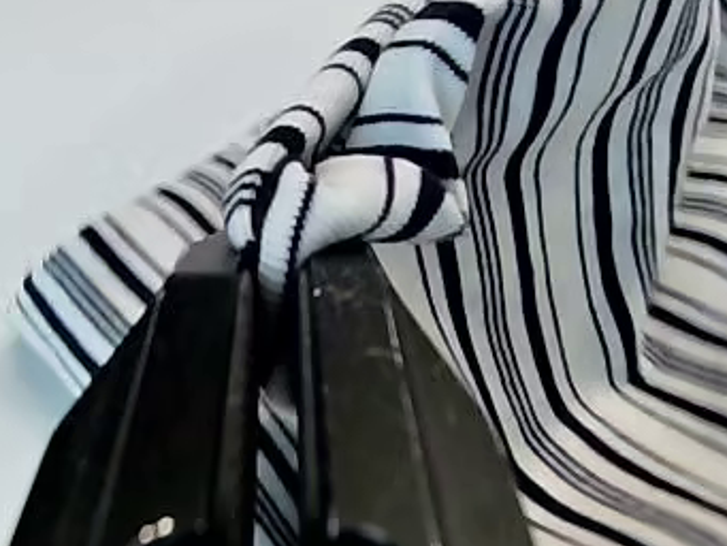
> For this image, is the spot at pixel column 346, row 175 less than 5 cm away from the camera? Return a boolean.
False
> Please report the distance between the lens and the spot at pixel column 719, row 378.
16.3 cm
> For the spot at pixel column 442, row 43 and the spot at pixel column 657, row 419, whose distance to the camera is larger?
The spot at pixel column 657, row 419
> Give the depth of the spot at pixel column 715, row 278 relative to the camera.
17.8 cm
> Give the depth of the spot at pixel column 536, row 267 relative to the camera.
15.2 cm
